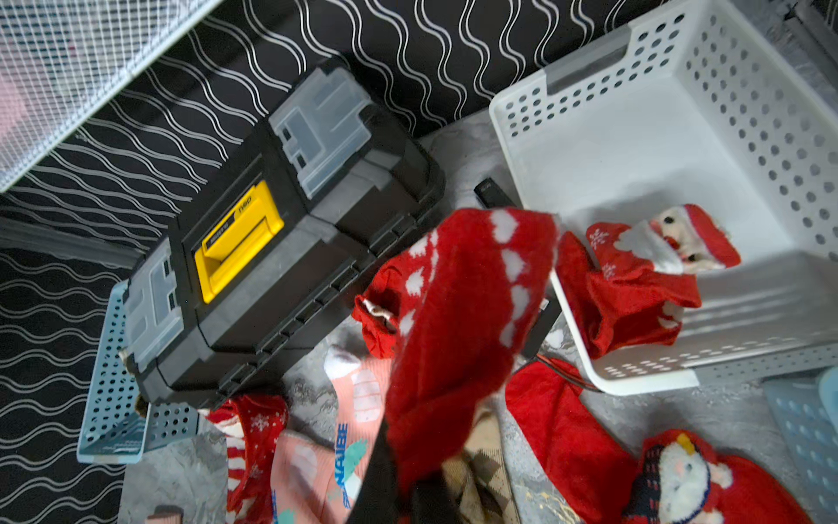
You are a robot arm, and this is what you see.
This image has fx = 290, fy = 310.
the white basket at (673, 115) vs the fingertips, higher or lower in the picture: higher
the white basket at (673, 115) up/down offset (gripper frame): 7.5 cm up
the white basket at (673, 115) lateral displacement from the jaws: 29.1 cm right
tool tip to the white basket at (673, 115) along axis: 29.4 cm
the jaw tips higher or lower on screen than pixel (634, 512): higher
